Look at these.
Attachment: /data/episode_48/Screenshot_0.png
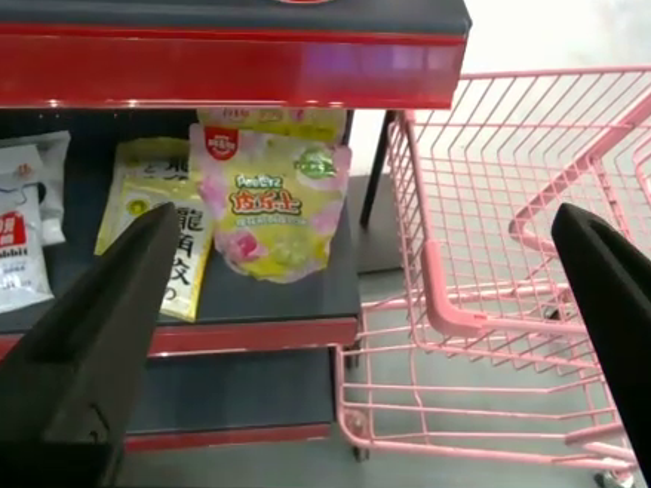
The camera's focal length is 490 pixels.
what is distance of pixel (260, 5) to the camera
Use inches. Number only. 9.7
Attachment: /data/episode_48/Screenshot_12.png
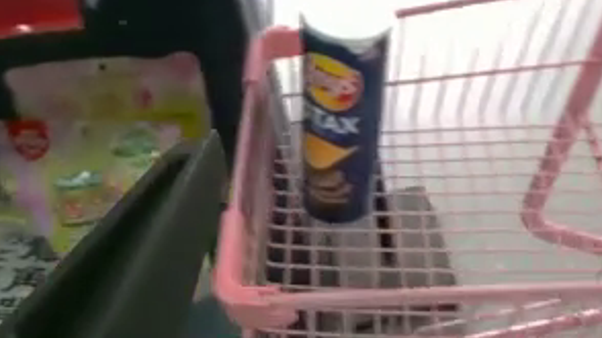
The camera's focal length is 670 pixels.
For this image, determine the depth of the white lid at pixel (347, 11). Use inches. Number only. 18.9
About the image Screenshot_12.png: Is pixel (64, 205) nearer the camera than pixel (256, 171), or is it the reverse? pixel (256, 171)
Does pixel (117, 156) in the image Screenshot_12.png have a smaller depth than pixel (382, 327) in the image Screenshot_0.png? yes
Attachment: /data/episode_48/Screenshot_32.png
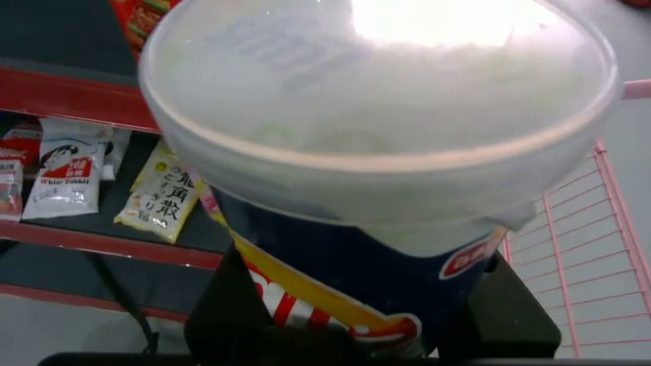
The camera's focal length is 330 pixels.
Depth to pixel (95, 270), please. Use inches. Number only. 39.1
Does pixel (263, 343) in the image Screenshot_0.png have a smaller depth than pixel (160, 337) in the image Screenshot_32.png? yes
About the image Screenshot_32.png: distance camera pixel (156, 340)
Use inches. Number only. 38.2
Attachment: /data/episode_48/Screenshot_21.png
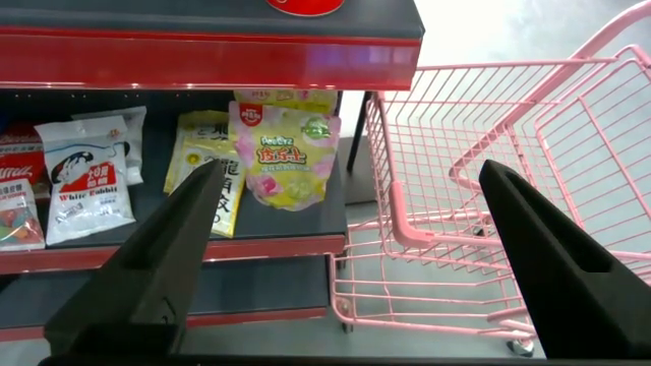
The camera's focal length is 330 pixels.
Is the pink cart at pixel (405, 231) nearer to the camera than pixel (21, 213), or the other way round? pink cart at pixel (405, 231)
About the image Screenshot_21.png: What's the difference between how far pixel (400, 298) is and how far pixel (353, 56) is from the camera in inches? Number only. 28.8
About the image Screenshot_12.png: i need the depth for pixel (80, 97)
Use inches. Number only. 26.5
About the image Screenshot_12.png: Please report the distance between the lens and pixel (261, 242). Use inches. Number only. 21.1
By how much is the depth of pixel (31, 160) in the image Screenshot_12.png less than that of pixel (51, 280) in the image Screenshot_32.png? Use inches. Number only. 13.5
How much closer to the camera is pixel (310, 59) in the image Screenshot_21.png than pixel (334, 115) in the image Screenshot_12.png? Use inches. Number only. 10.3
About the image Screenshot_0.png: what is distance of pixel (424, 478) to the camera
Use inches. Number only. 38.4
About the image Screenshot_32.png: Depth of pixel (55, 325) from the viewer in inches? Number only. 38.6
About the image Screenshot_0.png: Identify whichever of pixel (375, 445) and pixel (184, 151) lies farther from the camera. pixel (375, 445)
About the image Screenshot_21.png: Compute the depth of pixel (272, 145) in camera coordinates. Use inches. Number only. 20.2
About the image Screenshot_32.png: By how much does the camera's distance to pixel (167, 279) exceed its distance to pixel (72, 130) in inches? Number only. 11.5
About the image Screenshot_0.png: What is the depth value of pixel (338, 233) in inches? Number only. 26.4
